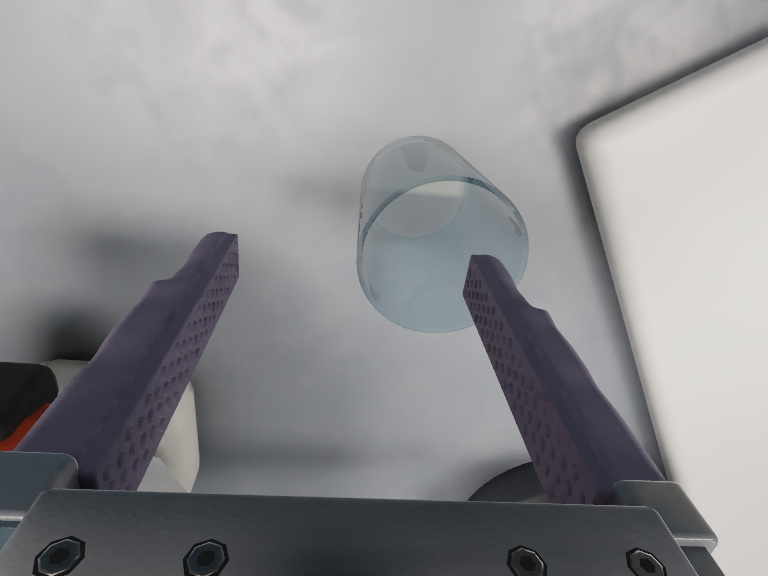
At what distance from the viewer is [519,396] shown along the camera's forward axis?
0.12 meters

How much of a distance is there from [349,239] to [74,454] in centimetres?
20.5

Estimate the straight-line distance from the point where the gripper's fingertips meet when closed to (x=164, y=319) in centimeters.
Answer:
7.4

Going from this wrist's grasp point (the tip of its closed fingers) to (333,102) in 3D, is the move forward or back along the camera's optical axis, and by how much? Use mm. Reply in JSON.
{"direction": "forward", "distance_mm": 66}

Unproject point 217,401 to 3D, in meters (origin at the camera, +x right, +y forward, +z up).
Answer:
(-0.114, 0.320, -0.077)

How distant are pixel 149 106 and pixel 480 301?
7.47 inches

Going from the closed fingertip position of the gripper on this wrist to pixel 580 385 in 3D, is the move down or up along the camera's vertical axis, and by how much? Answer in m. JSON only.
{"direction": "down", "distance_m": 0.030}

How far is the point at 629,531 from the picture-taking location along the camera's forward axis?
6.1 cm

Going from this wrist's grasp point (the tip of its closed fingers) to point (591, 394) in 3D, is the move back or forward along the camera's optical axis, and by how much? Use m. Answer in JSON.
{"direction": "back", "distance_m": 0.065}

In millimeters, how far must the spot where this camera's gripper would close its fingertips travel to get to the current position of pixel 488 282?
48

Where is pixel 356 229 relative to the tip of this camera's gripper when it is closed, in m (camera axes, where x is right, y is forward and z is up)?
(-0.005, 0.099, 0.025)

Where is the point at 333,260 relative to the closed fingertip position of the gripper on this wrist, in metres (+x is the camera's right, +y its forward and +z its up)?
(-0.019, 0.107, 0.008)

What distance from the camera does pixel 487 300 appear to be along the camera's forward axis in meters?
0.15

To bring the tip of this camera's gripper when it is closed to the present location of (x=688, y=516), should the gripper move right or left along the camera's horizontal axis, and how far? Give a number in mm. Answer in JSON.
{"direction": "right", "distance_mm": 59}

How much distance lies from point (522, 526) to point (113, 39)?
255 millimetres

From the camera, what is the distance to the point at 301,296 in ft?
0.94

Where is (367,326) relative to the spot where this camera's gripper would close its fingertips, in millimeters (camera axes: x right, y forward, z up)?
(0, 130, -33)

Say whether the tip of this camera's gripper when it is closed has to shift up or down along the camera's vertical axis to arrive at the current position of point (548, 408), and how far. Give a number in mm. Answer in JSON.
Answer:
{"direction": "down", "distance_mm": 34}

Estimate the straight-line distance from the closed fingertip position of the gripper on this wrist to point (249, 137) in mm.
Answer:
115

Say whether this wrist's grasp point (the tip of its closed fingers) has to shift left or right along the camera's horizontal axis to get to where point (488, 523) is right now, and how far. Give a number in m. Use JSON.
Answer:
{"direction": "right", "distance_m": 0.024}
